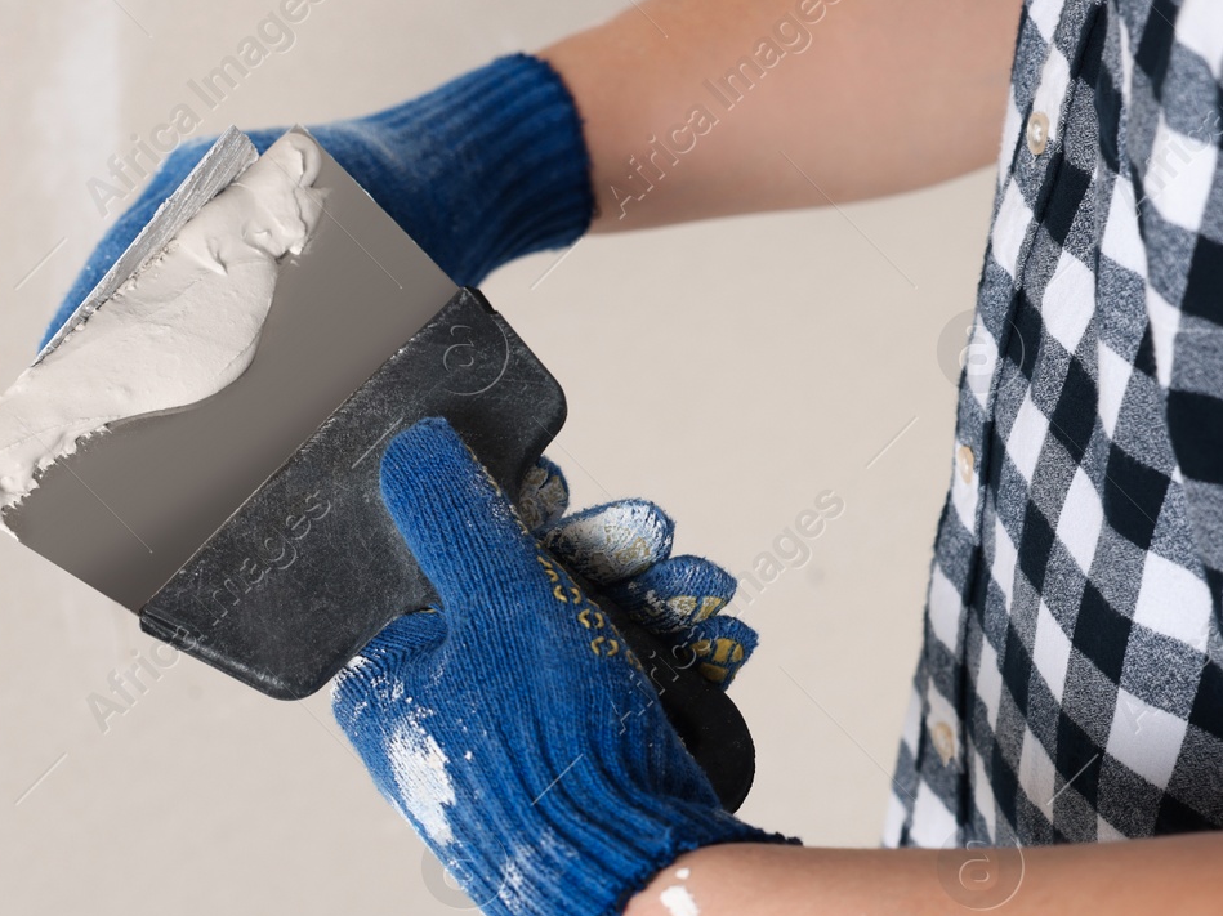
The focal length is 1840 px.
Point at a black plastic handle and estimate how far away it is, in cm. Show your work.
Pixel: (358, 554)
Edge pixels: (235, 513), (733, 706)
Span in the image = sqrt((733 - 235)^2 + (706 - 513)^2) = 534 px
Actual span: about 14.8 cm
Depth = focal length * actual span / span in the image = 1840 * 14.8 / 534 = 51.0 cm
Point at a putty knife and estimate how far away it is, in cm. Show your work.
Pixel: (306, 463)
Edge pixels: (52, 339), (750, 736)
Span in the image = sqrt((750 - 52)^2 + (736 - 339)^2) = 803 px
Actual span: about 21.9 cm
Depth = focal length * actual span / span in the image = 1840 * 21.9 / 803 = 50.2 cm
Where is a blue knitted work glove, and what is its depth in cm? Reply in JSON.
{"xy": [527, 723], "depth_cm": 46.6}
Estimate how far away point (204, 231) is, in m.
0.481
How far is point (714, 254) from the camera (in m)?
0.760
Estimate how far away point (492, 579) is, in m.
0.489
